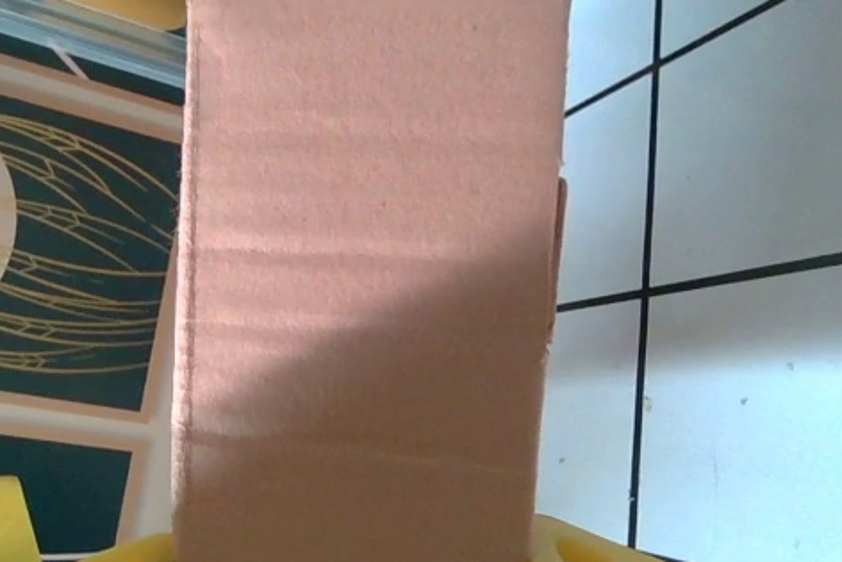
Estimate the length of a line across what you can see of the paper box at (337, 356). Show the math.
Physical span ≈ 4.1 cm
Endpoints: (177, 349), (542, 365)
Span in the image = √((542 - 177)² + (365 - 349)²) = 365 px
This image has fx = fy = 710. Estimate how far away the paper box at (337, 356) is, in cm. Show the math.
Distance from the camera = focal length · physical span / span in the image = 710 · 4.1 / 365 = 8.0 cm
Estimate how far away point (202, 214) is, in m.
0.08
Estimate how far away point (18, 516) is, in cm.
27.7
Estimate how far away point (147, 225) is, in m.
0.79
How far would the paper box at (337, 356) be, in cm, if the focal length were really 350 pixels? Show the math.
Distance from the camera = focal length · physical span / span in the image = 350 · 4.1 / 365 = 3.9 cm
